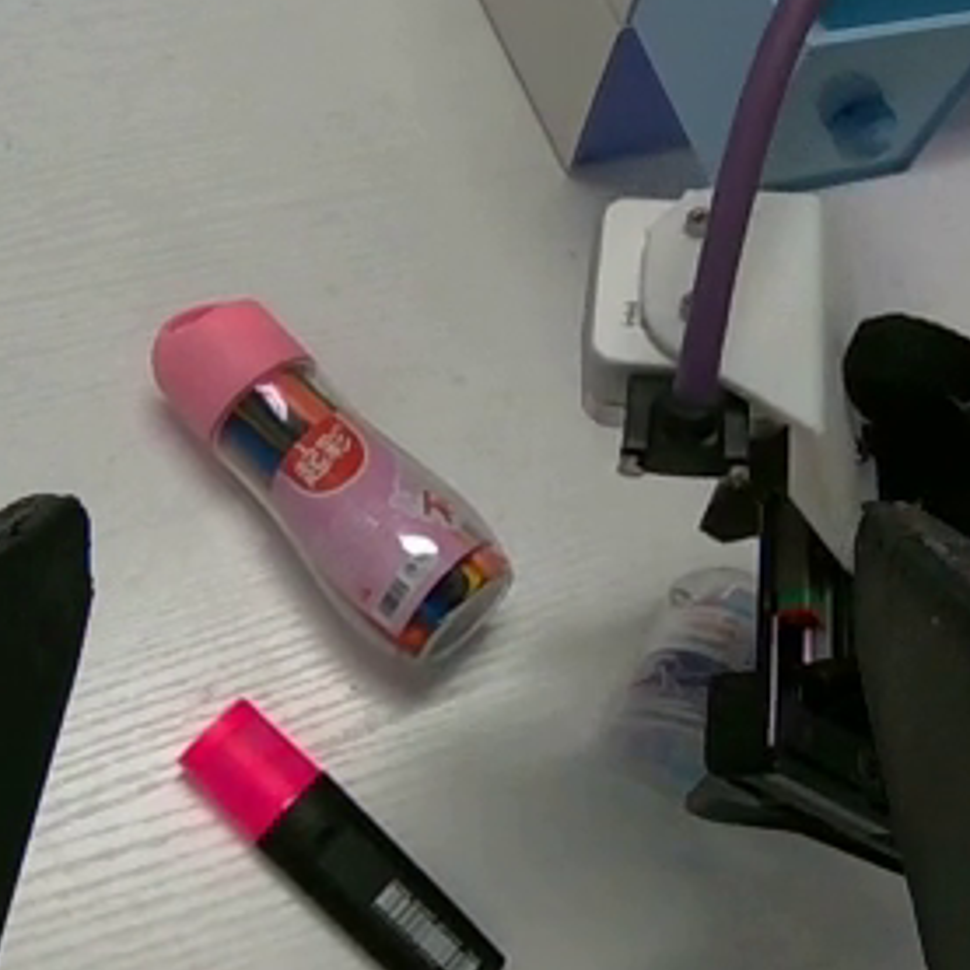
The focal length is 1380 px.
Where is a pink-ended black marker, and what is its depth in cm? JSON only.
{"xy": [264, 782], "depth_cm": 38.0}
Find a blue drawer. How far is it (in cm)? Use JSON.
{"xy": [915, 29], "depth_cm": 37.8}
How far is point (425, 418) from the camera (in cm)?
46.4
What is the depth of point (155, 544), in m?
0.424
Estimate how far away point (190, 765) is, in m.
0.383
